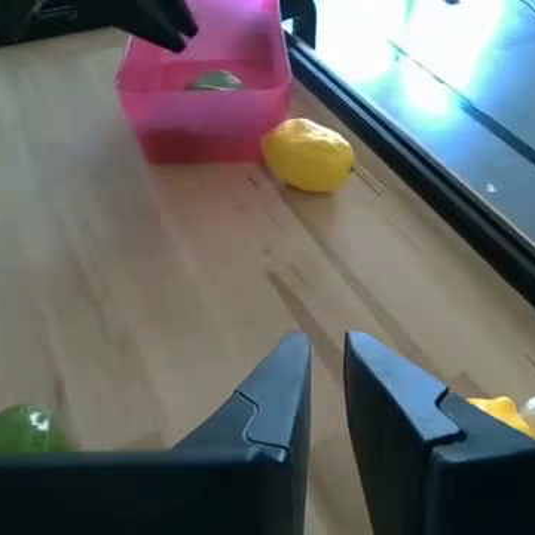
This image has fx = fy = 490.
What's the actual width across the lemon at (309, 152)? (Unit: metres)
0.047m
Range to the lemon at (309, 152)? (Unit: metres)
0.340m
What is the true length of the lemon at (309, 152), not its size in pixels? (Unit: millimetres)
67mm
